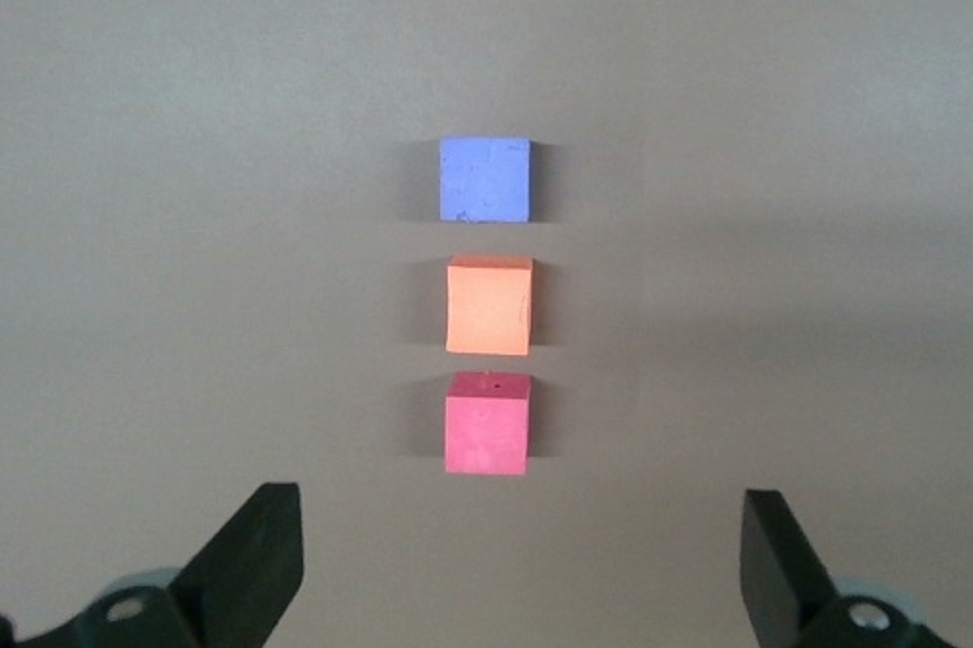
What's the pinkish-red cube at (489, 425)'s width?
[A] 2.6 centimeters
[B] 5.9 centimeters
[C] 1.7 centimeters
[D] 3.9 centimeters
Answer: B
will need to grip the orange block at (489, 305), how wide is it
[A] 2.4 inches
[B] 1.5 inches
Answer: A
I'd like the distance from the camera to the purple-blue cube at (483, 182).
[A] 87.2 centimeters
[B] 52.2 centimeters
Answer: B
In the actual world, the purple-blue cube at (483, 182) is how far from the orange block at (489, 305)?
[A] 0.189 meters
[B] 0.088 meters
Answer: B
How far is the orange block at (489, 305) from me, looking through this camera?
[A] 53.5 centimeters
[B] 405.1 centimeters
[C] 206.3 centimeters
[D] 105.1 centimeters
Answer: A
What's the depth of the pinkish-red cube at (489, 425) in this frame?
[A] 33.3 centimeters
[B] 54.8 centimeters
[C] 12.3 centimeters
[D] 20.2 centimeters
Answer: B
